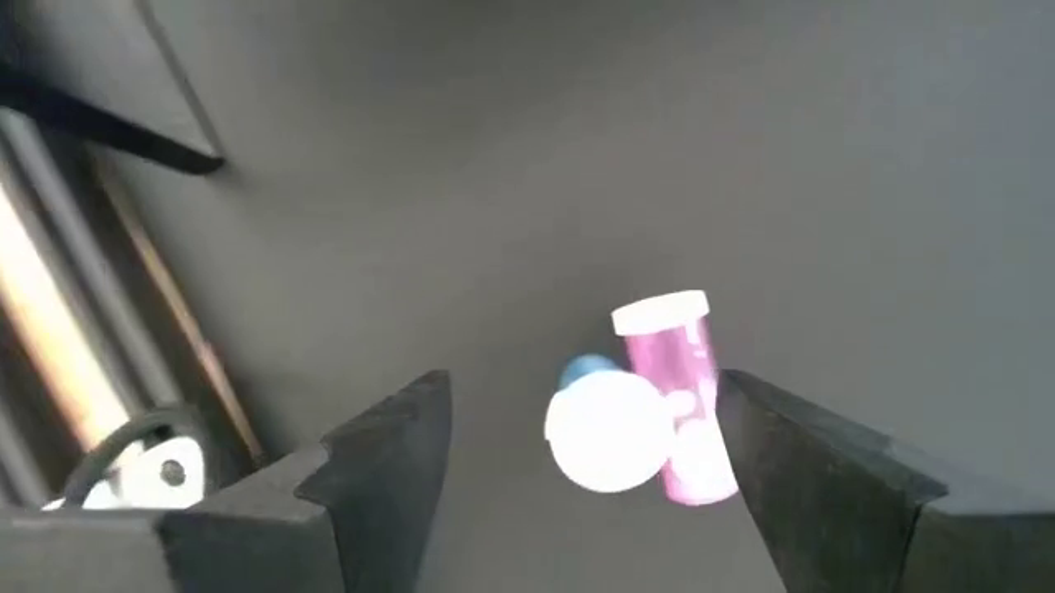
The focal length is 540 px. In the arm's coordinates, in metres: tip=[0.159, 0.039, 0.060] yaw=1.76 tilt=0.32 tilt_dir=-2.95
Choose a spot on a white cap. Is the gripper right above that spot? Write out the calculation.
White cap: pixel (609, 432)
Going straight down, the gripper lands at: (577, 385)
Offset right in the picture ≈ 0.006 m
Offset up in the picture ≈ -0.010 m
Picture right, in the arm's axes = (cos(yaw), sin(yaw)) = (cos(1.76), sin(1.76)) = (-0.188, 0.982)
Picture up, in the arm's axes = (-sin(yaw), cos(yaw)) = (-0.982, -0.188)
Move = offset right × picture right + offset up × picture up = 0.006 × (-0.188, 0.982) + (-0.010) × (-0.982, -0.188) = (0.009, 0.008) m
New position = tip + move = (0.159, 0.039) + (0.009, 0.008) = (0.168, 0.047) m
Distance to move = √(0.009² + 0.008²) = 0.012 m
Lined up (within 0.02 m)? 0.012 < 0.02, so yes
